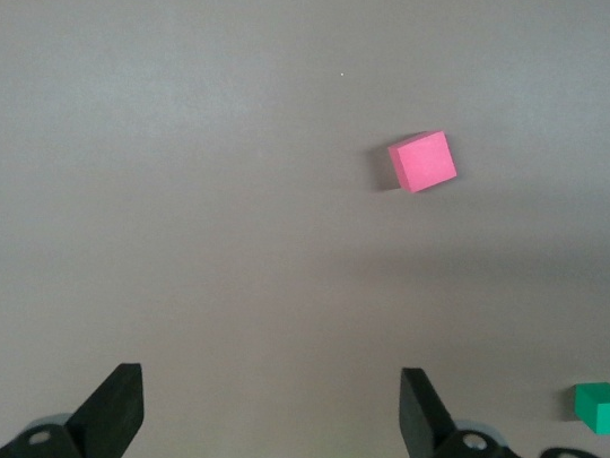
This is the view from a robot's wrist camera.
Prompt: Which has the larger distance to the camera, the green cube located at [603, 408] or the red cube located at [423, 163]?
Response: green cube

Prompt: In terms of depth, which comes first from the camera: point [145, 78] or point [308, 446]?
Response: point [145, 78]

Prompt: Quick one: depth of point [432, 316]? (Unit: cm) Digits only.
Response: 64.1

